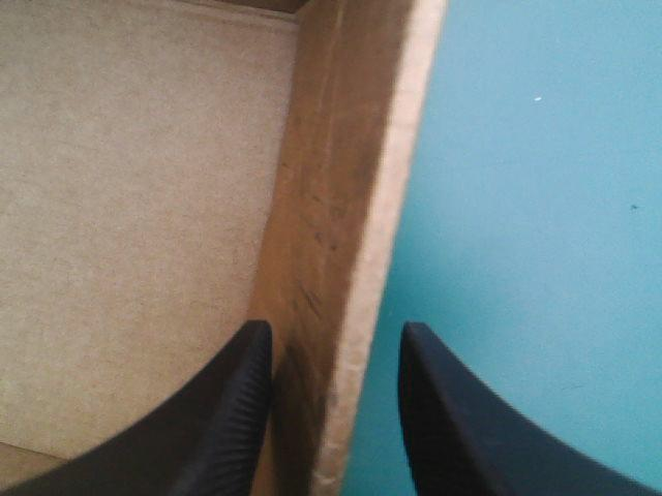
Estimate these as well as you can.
- the tray floor near (x=136, y=207) z distance from camera: 19 cm
- the spot at pixel (x=437, y=78) z distance from camera: 18 cm
- the spot at pixel (x=382, y=252) z distance from camera: 9 cm
- the spot at pixel (x=54, y=107) z distance from camera: 19 cm
- the spot at pixel (x=48, y=94) z distance from camera: 19 cm
- the spot at pixel (x=279, y=95) z distance from camera: 18 cm
